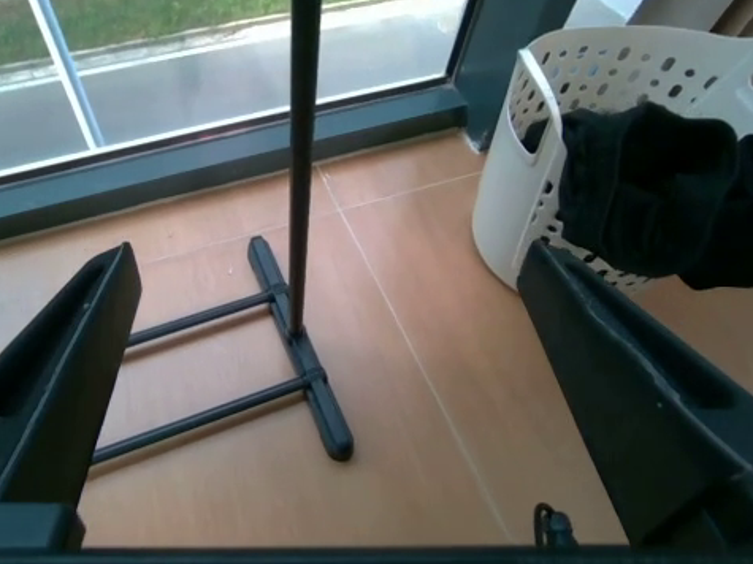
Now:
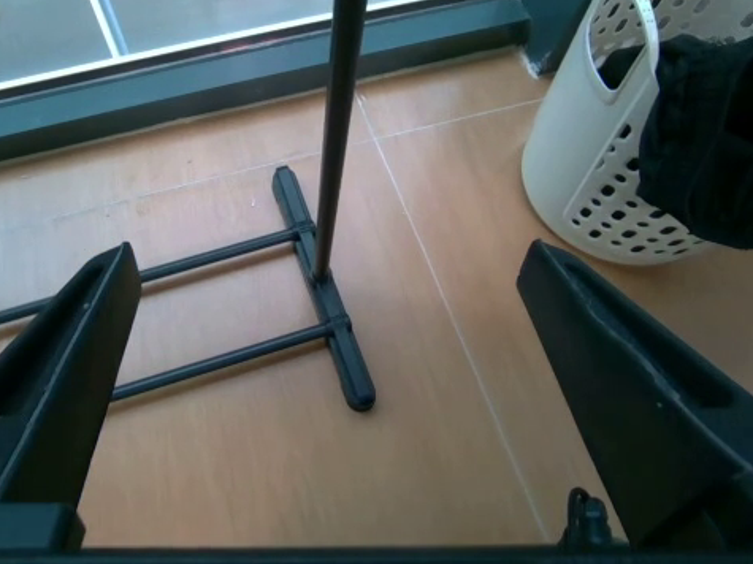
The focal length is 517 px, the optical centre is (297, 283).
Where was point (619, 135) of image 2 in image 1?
[544, 191]
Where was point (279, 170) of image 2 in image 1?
[254, 240]
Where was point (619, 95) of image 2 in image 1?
[538, 158]
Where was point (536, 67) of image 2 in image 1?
[477, 144]
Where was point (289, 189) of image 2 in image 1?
[263, 256]
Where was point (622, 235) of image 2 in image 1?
hidden
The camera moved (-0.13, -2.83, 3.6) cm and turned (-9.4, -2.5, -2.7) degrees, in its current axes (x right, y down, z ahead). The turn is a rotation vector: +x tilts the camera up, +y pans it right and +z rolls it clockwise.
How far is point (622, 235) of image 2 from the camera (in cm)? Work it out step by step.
Same point in image 1: hidden, so can't triangulate
Estimated depth ≈ 47.3 cm
